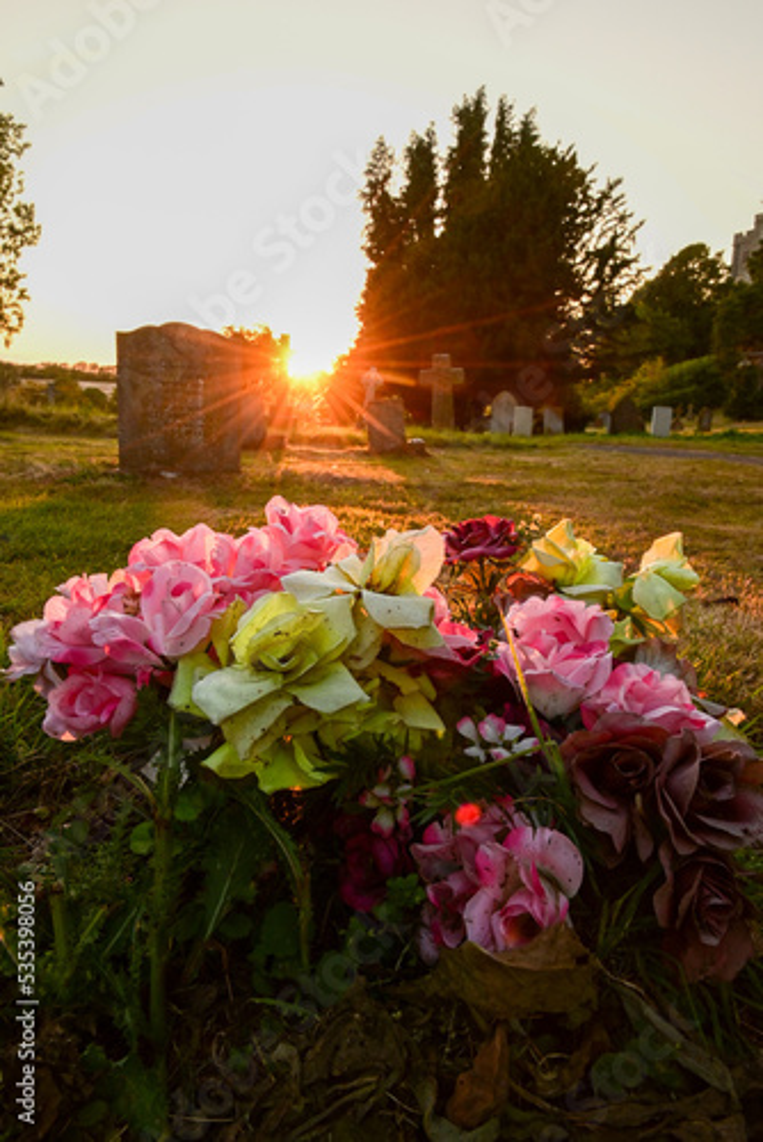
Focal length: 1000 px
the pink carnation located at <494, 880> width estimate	8.1 cm
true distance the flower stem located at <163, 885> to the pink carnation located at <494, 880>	17.1 cm
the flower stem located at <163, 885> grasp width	0.7 cm
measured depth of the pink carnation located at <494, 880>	50.8 cm
